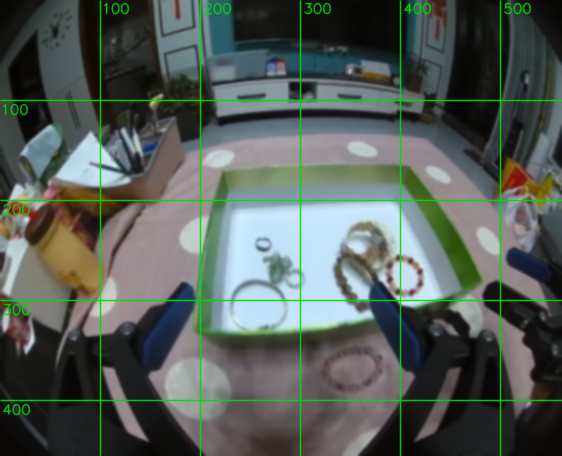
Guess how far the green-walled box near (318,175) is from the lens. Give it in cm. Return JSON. {"estimate_cm": 28.5}
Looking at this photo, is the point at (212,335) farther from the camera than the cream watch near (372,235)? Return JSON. {"estimate": false}
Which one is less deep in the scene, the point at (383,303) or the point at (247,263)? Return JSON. {"estimate": "point at (383,303)"}
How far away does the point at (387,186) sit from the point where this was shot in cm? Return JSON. {"estimate_cm": 30.4}
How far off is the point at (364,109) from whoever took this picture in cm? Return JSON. {"estimate_cm": 167.0}
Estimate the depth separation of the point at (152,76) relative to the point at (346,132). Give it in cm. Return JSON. {"estimate_cm": 89.9}
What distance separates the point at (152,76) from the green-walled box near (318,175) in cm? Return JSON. {"estimate_cm": 380.6}
